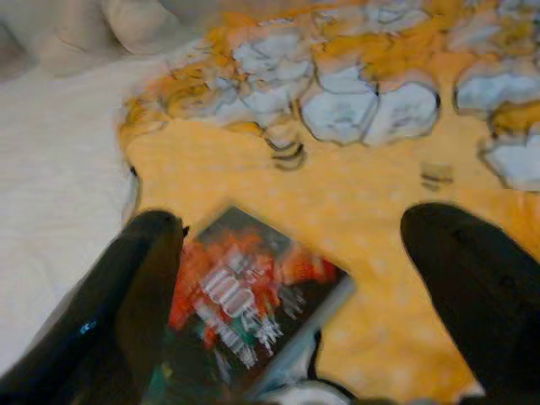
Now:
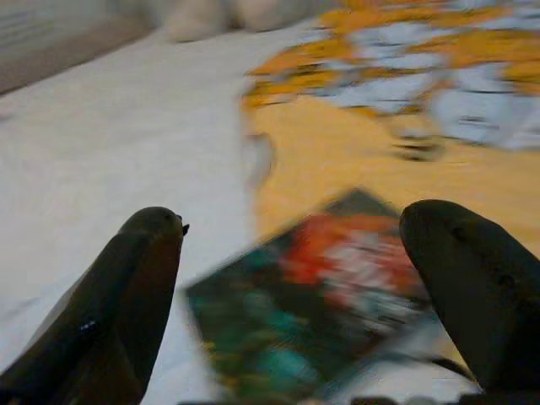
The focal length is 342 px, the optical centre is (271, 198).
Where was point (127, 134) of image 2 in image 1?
out of view
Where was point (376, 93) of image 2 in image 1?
[253, 106]
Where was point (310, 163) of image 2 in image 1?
[182, 190]
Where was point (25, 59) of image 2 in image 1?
out of view
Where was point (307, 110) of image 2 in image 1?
[180, 134]
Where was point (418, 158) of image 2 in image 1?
[287, 167]
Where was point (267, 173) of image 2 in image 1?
[137, 209]
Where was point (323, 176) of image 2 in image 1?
[195, 203]
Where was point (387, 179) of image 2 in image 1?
[258, 194]
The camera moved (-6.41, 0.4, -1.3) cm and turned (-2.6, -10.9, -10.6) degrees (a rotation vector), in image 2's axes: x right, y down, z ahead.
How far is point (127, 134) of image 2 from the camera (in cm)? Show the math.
Match in image 1: out of view, so can't triangulate
Depth by eye ~ 61.8 cm
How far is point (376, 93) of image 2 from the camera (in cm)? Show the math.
Match in image 1: (253, 106)
Lens distortion: small
Without the rotation = (253, 106) rotated by (2.6, 10.9, 10.6) degrees = (337, 92)
Parallax in x = 337 - 376 = -39 px
Pixels from centre = 337 - 271 = 66 px
Depth = (focal length * move right - pixels from centre * move ahead) / parallax = (342 * (-6.41) - 66 * (-1.3)) / (-39) = (-2192.22 - (-85.8)) / (-39) = -2106.42 / (-39) = 54.0 cm
